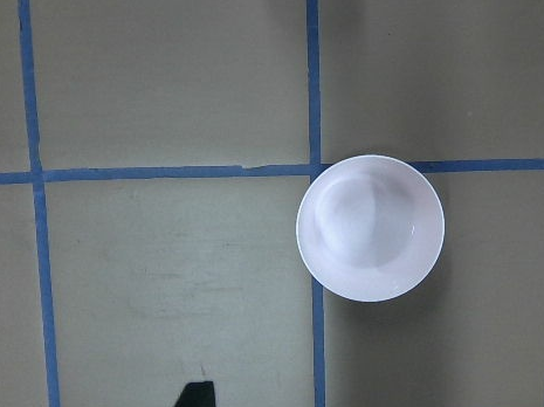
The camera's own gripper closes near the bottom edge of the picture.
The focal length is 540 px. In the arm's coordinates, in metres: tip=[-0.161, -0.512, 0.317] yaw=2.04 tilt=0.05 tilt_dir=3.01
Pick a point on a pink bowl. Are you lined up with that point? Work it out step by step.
Pink bowl: pixel (370, 227)
Spot straight below the gripper: (341, 236)
Gap right in the image ~ 0.026 m
Gap up in the image ~ 0.008 m
Image right, in the arm's axes = (cos(yaw), sin(yaw)) = (cos(2.04), sin(2.04)) = (-0.452, 0.892)
Image up, in the arm's axes = (-sin(yaw), cos(yaw)) = (-0.892, -0.452)
Move = gap right * image right + gap up * image up = 0.026 * (-0.452, 0.892) + 0.008 * (-0.892, -0.452) = (-0.019, 0.020) m
Target = tip + move = (-0.161, -0.512) + (-0.019, 0.020) = (-0.180, -0.492) m
Distance to move = sqrt((-0.019)**2 + 0.020**2) = 0.028 m
Lined up (within 0.02 m)? 0.028 >= 0.02, so no
